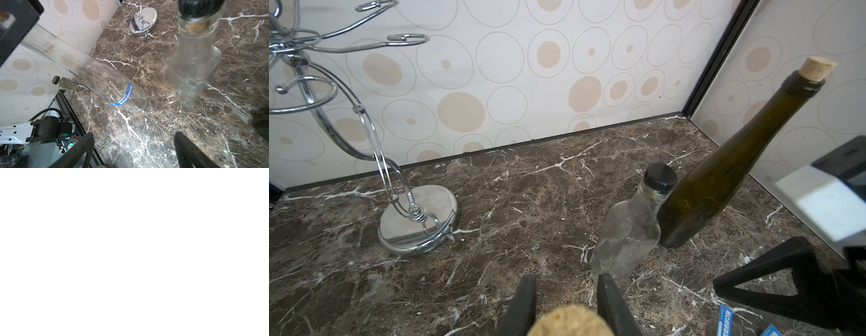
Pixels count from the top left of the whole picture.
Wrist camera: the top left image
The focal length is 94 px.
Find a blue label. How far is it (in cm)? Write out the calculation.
Position in the image: (123, 97)
Edge pixels: (114, 105), (132, 85)
Apparent size = sqrt((132 - 114)^2 + (105 - 85)^2) = 27 px
Actual size ≈ 5.6 cm
Depth = focal length * actual size / apparent size = 94 * 5.6 / 27 = 19.5 cm
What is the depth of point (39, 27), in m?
0.098
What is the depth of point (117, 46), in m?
0.506
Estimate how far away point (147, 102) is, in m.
0.332
